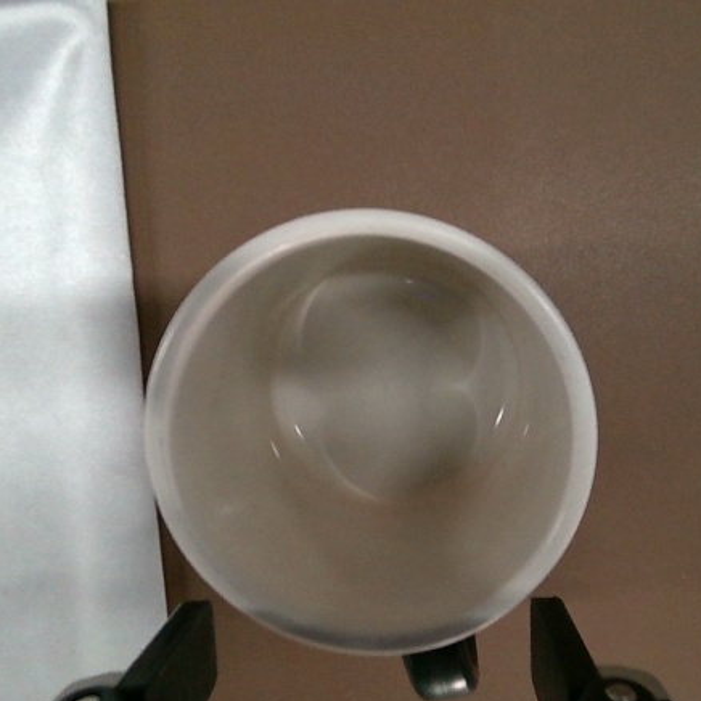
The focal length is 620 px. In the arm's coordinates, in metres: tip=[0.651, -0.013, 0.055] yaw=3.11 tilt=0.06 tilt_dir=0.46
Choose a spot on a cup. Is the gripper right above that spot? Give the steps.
Cup: pixel (372, 409)
Spot straight below the gripper: (390, 534)
Gap right in the image ≈ -0.005 m
Gap up in the image ≈ 0.045 m
Image right, in the arm's axes = (cos(yaw), sin(yaw)) = (cos(3.11), sin(3.11)) = (-1.000, 0.032)
Image up, in the arm's axes = (-sin(yaw), cos(yaw)) = (-0.032, -1.000)
Move = gap right × image right + gap up × image up = -0.005 × (-1.000, 0.032) + 0.045 × (-0.032, -1.000) = (0.004, -0.045) m
Goal = tip + move = (0.651, -0.013) + (0.004, -0.045) = (0.655, -0.058) m
Length of the move = √(0.004² + (-0.045)²) = 0.045 m
Lined up (within 0.02 m)? 0.045 ≥ 0.02, so no
